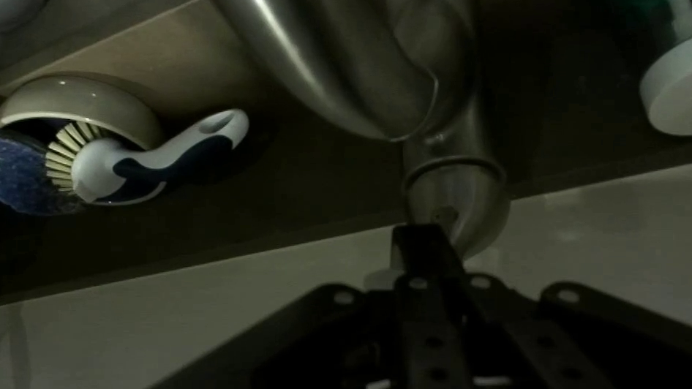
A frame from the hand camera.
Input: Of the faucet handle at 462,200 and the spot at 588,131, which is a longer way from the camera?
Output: The spot at 588,131
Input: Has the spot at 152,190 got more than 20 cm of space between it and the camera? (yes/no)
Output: Yes
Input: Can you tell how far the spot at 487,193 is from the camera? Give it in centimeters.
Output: 24.1 cm
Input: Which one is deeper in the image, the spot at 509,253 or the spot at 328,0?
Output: The spot at 509,253
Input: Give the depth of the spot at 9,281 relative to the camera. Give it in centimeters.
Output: 50.8 cm
